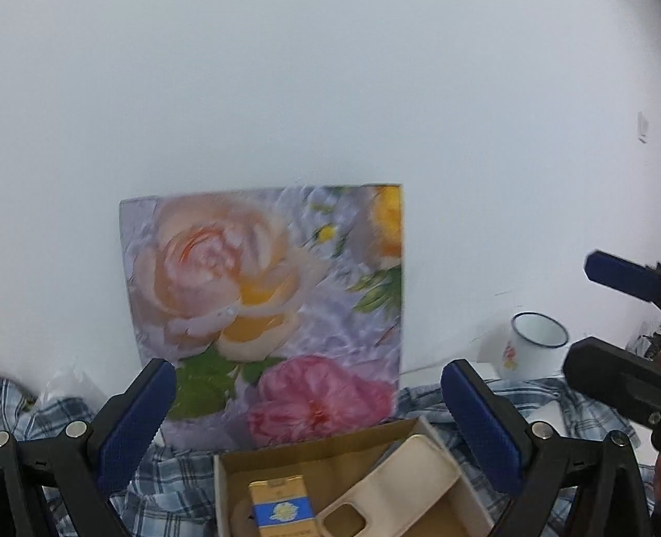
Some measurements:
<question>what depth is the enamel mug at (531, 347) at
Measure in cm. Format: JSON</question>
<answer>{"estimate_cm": 39.9}</answer>
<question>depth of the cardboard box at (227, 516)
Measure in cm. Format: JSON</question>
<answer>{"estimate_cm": 22.9}</answer>
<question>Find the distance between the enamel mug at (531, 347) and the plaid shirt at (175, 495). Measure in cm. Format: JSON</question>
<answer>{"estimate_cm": 49.7}</answer>
